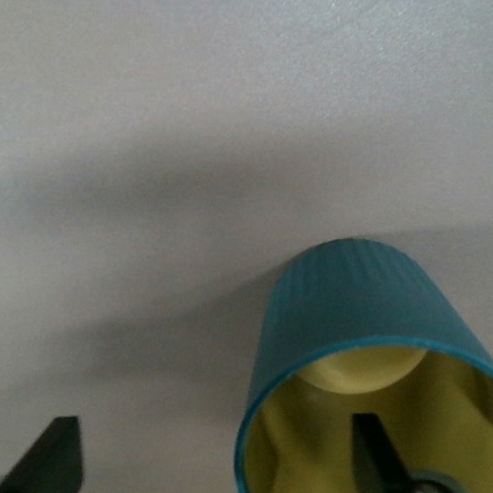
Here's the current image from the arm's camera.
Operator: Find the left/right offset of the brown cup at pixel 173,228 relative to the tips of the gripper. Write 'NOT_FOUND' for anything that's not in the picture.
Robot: NOT_FOUND
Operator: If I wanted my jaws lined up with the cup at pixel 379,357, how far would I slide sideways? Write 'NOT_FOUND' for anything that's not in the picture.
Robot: right: 6.9 centimetres
